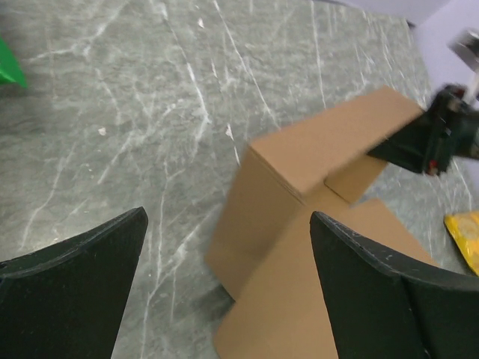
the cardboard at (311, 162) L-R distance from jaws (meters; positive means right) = 0.058
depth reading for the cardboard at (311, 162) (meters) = 0.210
